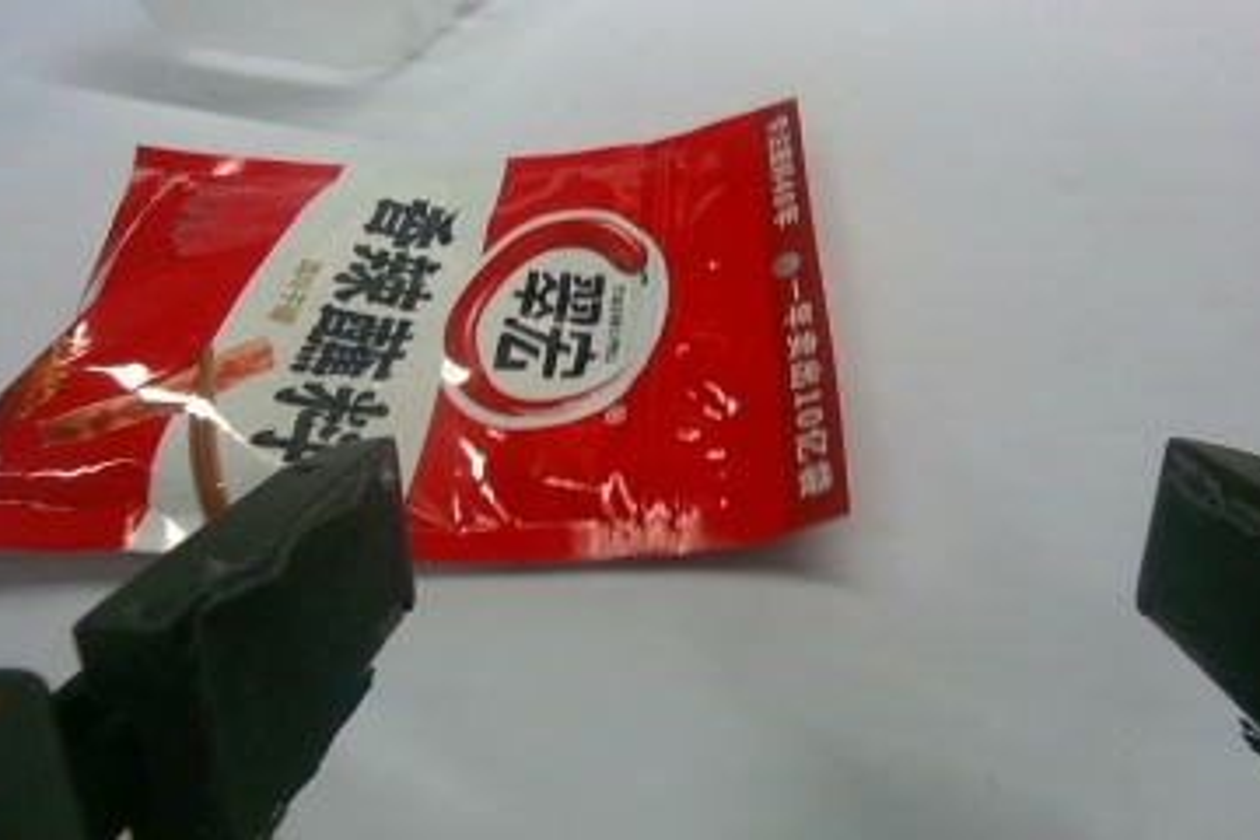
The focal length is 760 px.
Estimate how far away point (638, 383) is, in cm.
19.3
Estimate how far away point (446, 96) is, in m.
0.305
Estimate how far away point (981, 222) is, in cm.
23.1
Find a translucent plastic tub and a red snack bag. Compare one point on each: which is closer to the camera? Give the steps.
Translucent plastic tub: pixel (295, 40), depth ≈ 31.1 cm
Red snack bag: pixel (551, 316), depth ≈ 21.5 cm
Comparison: 21.5 < 31.1
Closer: red snack bag
